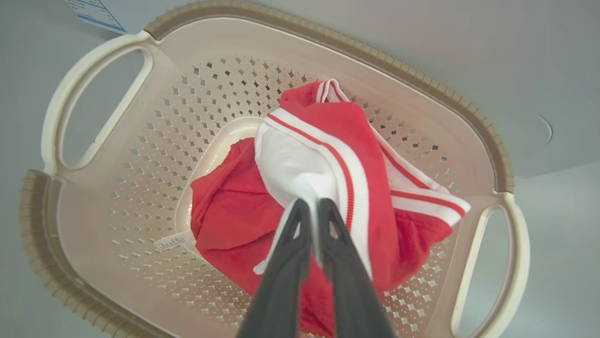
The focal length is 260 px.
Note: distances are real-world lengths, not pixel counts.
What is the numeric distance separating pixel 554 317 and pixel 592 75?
1.438 feet

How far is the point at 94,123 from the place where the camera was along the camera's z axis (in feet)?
0.92

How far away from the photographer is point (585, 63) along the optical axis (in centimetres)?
17.8

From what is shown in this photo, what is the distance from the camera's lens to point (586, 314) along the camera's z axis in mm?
402

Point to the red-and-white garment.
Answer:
[318,149]

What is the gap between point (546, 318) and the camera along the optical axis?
0.38 meters

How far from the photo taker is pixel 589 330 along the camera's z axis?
401 millimetres

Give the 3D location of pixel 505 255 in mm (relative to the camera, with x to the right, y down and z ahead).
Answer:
(323, 136, 375)

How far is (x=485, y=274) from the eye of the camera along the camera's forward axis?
0.36 meters

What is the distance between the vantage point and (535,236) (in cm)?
38.8

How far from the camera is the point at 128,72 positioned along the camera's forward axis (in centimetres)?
27.8

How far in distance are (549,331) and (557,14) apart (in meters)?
0.51

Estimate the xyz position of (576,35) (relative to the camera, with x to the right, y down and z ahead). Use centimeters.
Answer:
(19.6, -9.6, 16.4)
